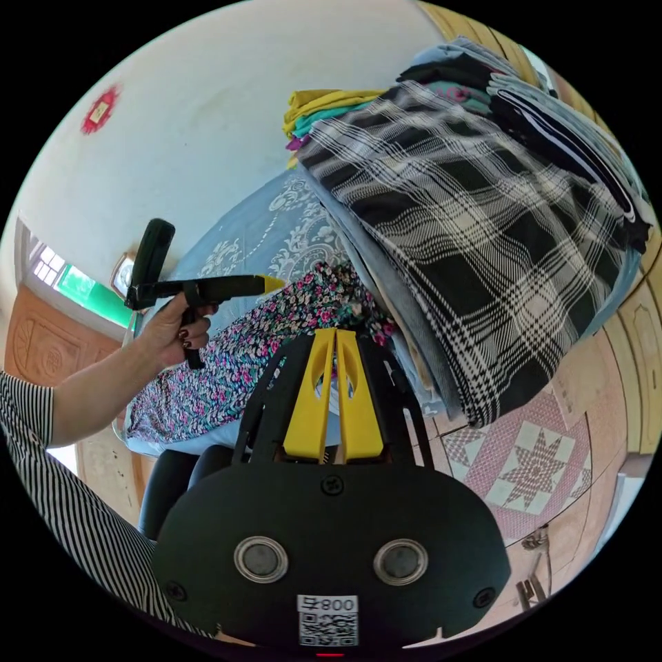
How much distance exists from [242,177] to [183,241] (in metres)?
0.503

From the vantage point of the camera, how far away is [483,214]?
0.120 metres

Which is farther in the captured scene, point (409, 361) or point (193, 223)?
point (193, 223)

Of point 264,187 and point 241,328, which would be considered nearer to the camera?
point 241,328

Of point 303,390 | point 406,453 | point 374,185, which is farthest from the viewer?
point 374,185

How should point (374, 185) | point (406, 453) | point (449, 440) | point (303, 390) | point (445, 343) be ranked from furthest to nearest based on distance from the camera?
point (449, 440) > point (374, 185) > point (445, 343) > point (303, 390) > point (406, 453)

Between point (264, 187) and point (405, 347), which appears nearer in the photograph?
point (405, 347)

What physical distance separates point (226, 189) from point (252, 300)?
28.86 inches

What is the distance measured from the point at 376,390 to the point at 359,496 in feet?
0.145

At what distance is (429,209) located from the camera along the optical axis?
0.130m

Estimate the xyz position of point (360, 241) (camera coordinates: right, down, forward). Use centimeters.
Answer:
(2.6, -8.9, 16.2)

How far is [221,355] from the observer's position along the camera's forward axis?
1.172 ft

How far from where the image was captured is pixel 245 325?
1.196 feet

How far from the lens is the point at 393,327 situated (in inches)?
8.00

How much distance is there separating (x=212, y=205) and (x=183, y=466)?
108.4 centimetres

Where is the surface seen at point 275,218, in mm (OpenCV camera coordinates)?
(-168, -361, 505)

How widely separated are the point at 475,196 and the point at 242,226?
727 mm

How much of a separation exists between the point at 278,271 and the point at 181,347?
0.833 ft

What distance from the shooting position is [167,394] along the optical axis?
17.47 inches

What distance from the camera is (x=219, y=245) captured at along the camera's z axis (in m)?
0.645

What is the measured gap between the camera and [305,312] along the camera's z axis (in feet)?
0.971

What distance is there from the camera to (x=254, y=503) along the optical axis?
3.9 cm

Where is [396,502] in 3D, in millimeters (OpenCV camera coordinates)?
(17, 44, 40)
